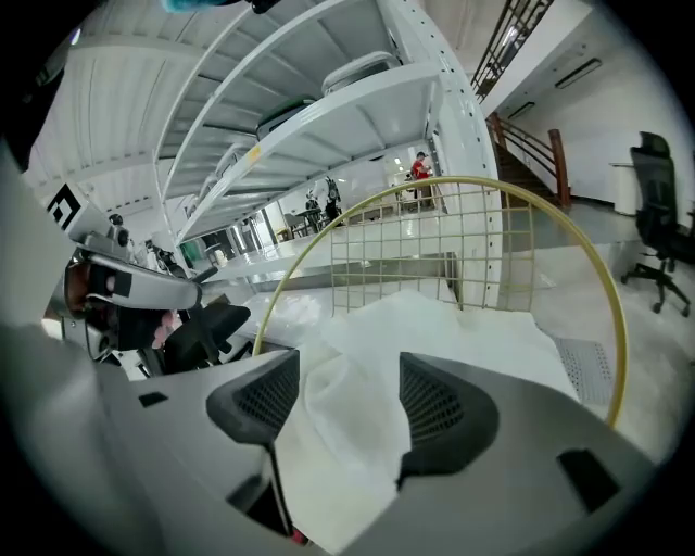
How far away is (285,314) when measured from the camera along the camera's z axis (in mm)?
1195

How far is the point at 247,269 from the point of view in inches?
27.57

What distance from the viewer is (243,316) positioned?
722mm

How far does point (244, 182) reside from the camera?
2.173 ft

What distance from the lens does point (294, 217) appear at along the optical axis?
336.2 cm

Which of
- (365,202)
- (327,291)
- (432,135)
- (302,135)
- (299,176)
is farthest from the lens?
(327,291)

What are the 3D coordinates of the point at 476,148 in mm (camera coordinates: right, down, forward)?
(282, -285, 247)

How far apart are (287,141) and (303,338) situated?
0.90 meters

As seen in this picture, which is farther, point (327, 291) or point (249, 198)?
point (327, 291)

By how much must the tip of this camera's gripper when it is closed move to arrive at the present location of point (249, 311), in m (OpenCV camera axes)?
(-0.489, 0.113, 0.653)

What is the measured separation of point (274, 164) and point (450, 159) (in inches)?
31.94

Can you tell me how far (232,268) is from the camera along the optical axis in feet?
2.50

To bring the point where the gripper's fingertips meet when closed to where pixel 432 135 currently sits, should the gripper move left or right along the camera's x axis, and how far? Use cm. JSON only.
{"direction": "right", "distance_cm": 44.5}

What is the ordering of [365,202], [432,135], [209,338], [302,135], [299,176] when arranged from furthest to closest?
[299,176], [432,135], [209,338], [302,135], [365,202]

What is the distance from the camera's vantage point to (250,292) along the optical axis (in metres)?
1.88

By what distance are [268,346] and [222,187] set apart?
929mm

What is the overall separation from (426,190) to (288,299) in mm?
4616

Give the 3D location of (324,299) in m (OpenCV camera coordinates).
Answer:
(-0.174, 0.160, 1.254)

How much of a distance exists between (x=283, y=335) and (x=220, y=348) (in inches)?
15.11

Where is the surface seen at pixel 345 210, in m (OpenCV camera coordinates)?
(-0.009, -0.649, 1.494)

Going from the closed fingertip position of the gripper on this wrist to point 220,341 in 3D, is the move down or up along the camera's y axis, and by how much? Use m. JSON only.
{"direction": "down", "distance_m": 0.231}

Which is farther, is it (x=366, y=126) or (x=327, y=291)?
(x=327, y=291)

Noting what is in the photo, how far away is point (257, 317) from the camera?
1263 mm

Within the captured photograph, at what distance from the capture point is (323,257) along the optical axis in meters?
0.53

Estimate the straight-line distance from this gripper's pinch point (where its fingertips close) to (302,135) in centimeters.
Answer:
64.5

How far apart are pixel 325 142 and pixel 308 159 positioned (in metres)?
0.17

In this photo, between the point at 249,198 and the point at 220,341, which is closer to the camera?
the point at 220,341
